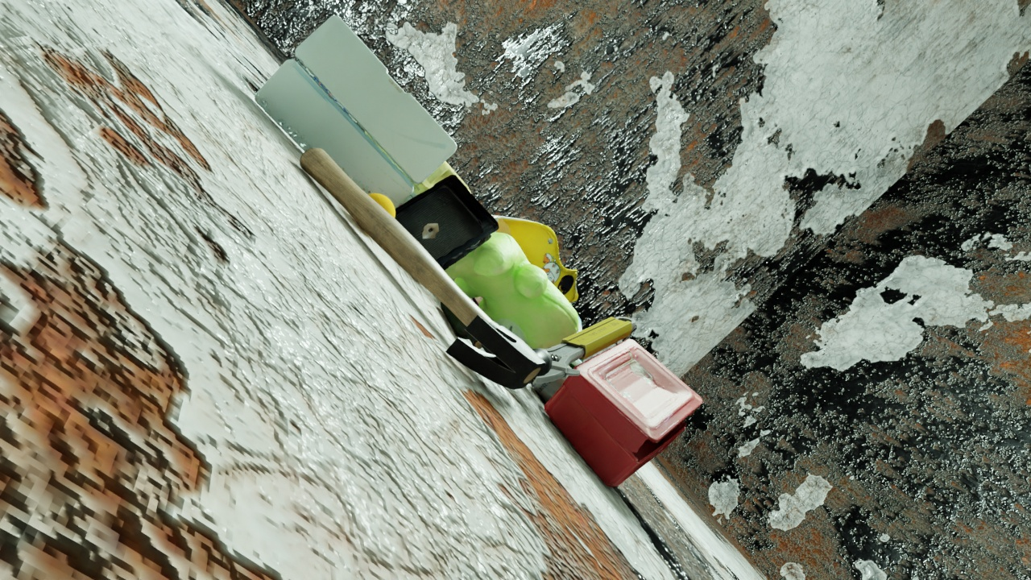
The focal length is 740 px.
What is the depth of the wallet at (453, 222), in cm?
82.6
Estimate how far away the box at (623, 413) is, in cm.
86.1
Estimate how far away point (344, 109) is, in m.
0.802
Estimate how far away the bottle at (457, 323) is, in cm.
73.7
